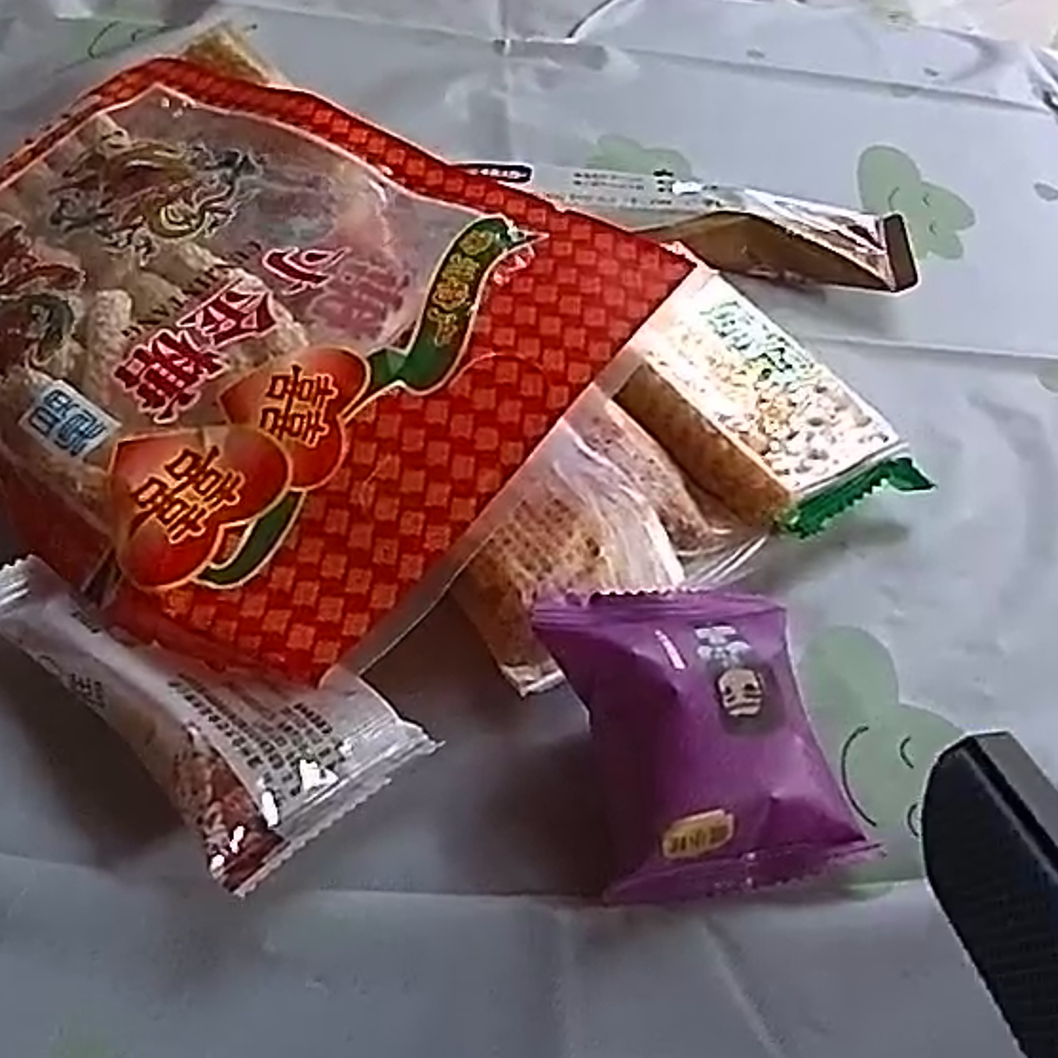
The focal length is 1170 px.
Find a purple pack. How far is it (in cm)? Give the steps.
Pixel: (713, 741)
Edges: (596, 762), (805, 706)
Size in the image = √((805 − 596)² + (762 − 706)²) = 216 px
Actual size ≈ 4.0 cm
Depth = focal length × actual size ÷ size in the image = 1170 × 4.0 ÷ 216 = 21.7 cm
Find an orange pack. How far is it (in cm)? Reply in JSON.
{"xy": [570, 551], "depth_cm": 24.4}
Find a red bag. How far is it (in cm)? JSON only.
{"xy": [247, 380], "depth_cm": 24.5}
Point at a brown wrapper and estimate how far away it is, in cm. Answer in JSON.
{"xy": [798, 228], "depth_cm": 34.4}
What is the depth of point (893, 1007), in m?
0.184
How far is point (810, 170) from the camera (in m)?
0.399
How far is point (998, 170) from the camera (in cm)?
41.1
